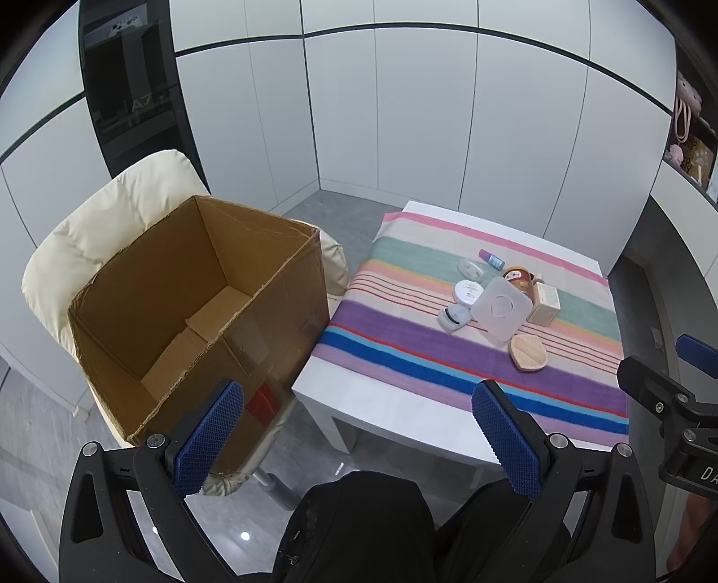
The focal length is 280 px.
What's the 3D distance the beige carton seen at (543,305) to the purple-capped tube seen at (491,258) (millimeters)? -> 157 mm.
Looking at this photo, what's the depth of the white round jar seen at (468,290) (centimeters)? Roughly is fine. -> 44 cm.
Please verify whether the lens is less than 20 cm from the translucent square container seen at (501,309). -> No.
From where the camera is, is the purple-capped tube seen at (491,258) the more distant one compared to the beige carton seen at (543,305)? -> Yes.
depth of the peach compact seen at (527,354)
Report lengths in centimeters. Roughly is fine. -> 35 cm.
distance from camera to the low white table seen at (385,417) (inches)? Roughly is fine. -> 13 in.
